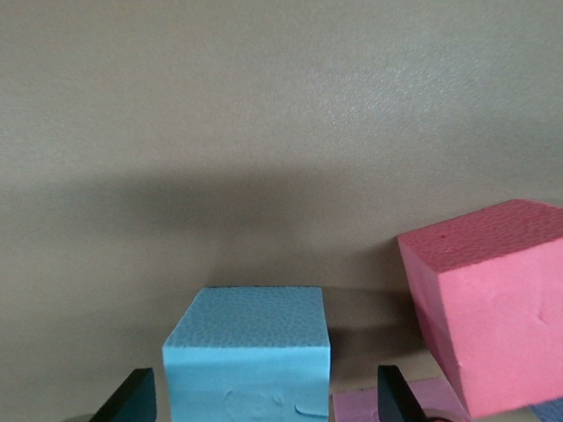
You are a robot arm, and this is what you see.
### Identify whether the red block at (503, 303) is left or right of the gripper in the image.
Right.

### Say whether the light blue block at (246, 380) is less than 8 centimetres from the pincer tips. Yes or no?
Yes.

